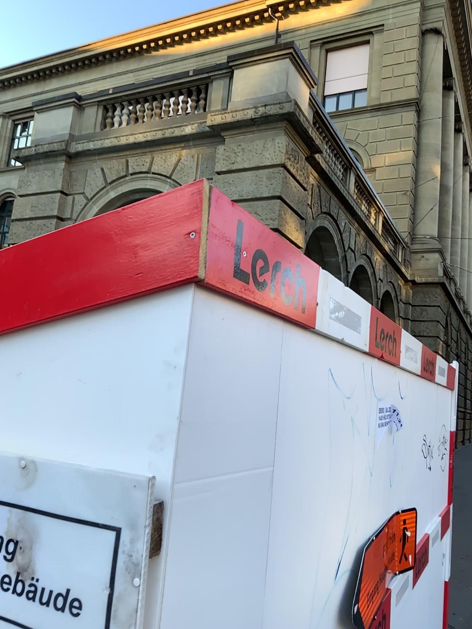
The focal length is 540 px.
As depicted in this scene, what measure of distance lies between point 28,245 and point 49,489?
1.30 ft

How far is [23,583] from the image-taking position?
31.0 inches

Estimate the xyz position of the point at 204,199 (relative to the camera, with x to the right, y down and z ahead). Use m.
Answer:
(-0.05, -0.17, 0.80)

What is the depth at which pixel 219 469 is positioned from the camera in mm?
879

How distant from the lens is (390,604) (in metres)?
2.67

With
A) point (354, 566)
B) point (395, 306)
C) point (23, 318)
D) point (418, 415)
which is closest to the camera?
point (23, 318)

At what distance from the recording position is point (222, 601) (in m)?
0.90

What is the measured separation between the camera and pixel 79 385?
2.80 ft

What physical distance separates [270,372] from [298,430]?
21 centimetres

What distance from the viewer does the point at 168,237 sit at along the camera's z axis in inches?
31.5

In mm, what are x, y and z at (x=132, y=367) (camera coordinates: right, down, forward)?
(-155, 80, 818)

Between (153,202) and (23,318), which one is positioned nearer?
(153,202)

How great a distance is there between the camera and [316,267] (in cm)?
125

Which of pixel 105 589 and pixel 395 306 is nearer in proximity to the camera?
pixel 105 589

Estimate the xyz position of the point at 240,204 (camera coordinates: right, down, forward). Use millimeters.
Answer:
(12, -323, 1585)

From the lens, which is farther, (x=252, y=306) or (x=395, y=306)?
(x=395, y=306)

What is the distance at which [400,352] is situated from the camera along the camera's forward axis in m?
2.16

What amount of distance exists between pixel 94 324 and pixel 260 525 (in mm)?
493

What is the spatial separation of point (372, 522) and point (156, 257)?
4.59 feet

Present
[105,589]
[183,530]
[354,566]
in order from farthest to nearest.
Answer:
[354,566], [183,530], [105,589]

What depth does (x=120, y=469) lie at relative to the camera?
2.48ft

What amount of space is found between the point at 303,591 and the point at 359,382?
2.07 ft

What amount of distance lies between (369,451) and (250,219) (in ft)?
3.65
